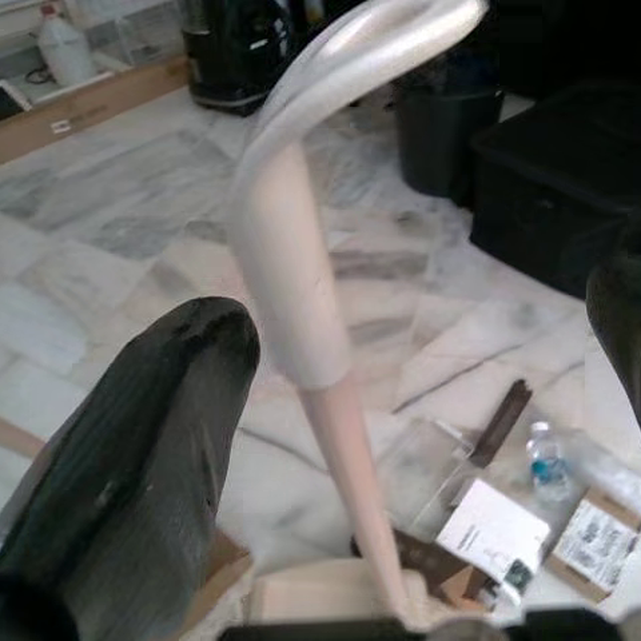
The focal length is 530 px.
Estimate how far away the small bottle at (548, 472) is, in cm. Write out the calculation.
Real size ≈ 12.1 cm
Endpoints: (536, 422), (556, 501)
Size in pixels = √((556 − 536)² + (501 − 422)²) = 81 px
Distance = focal length × real size / size in pixels = 530 × 12.1 / 81 = 79.2 cm
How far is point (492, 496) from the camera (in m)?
0.75
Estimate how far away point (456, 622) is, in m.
0.06
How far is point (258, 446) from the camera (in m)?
0.87
